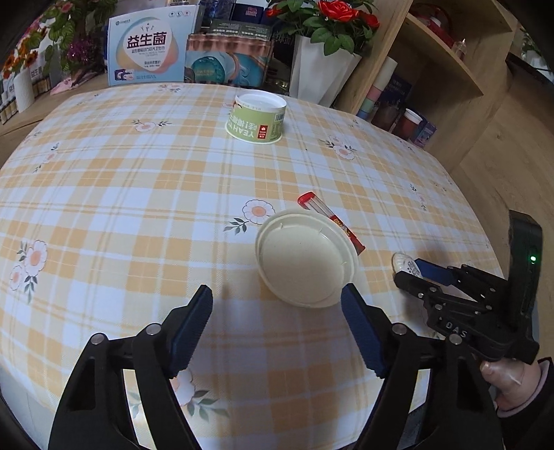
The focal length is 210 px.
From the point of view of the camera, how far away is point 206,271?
0.511 ft

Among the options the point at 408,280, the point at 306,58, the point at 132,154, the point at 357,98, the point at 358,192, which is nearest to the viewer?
the point at 408,280

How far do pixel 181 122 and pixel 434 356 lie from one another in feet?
1.162

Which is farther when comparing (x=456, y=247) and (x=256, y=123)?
(x=456, y=247)

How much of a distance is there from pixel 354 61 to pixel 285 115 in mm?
279

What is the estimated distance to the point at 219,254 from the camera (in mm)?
167

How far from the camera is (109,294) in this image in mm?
119

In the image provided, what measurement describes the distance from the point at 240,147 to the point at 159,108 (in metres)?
0.180

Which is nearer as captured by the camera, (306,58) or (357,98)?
(306,58)

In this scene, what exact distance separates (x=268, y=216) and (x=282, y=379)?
0.143 m

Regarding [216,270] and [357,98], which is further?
[357,98]

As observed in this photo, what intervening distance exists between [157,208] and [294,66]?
50.3 centimetres

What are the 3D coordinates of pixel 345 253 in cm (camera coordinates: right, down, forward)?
(6.7, 2.2, 19.5)

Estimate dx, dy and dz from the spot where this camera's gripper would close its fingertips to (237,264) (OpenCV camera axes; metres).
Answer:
(-0.030, -0.007, 0.036)

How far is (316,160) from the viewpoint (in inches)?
11.29

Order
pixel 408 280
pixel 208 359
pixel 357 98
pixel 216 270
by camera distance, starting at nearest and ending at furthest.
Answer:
pixel 208 359, pixel 216 270, pixel 408 280, pixel 357 98

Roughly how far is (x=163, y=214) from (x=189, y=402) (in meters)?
0.154

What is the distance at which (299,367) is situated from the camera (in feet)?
0.430

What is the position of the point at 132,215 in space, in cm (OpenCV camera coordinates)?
(-13.0, -1.3, 16.2)

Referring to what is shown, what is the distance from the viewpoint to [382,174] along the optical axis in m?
0.328

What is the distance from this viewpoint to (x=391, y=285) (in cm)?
19.5

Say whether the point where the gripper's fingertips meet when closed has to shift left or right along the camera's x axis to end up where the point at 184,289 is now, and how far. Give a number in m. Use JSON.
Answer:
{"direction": "left", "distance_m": 0.067}

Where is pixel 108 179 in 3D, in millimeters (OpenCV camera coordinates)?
(-182, -56, 175)

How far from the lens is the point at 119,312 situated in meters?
0.116

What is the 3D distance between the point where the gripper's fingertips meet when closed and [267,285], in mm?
32

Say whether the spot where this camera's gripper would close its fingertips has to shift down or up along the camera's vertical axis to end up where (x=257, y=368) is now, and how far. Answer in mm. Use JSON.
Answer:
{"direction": "down", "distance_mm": 60}

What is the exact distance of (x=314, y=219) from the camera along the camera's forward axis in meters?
0.204
